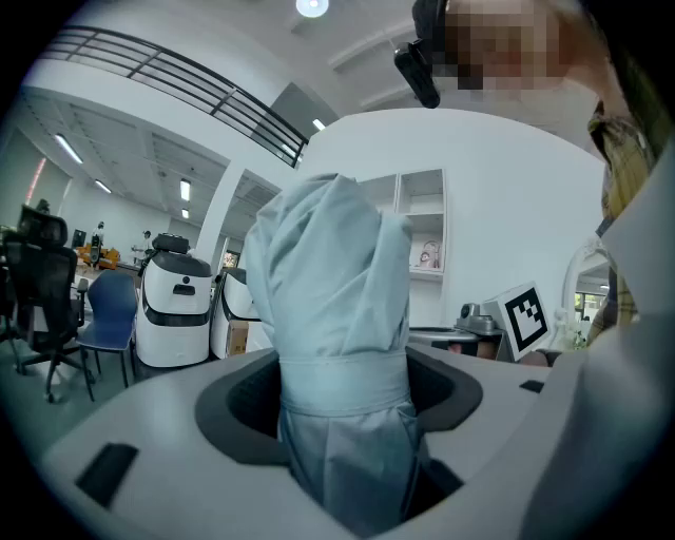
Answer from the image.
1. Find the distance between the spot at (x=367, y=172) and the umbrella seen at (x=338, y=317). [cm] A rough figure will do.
approximately 155cm
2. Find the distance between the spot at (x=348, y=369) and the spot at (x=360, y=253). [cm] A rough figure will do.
approximately 6cm
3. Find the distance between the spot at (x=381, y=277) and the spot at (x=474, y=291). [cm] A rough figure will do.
approximately 83cm
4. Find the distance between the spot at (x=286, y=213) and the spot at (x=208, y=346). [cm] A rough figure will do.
approximately 164cm
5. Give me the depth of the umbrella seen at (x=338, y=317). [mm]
approximately 79mm
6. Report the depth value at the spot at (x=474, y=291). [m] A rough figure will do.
approximately 0.62m
